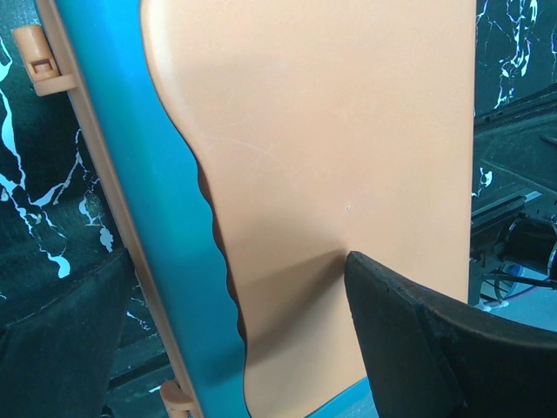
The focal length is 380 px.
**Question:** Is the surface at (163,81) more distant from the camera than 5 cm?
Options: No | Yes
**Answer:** Yes

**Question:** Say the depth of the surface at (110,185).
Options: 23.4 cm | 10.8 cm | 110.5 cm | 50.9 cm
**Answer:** 10.8 cm

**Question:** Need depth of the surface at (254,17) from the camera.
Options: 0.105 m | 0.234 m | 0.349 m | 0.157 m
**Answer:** 0.105 m

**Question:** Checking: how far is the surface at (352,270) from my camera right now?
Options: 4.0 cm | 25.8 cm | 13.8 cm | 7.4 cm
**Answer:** 13.8 cm

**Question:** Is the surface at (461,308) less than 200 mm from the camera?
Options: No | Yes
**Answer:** Yes

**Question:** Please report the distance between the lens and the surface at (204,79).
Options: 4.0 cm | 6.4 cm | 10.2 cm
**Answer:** 10.2 cm

